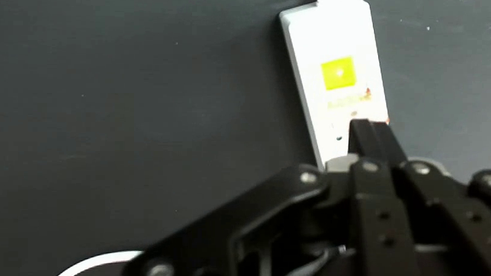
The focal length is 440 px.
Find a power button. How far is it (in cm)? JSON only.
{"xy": [339, 72], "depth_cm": 27.2}
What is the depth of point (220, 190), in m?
0.329
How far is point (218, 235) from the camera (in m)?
0.097
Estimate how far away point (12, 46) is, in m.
0.269
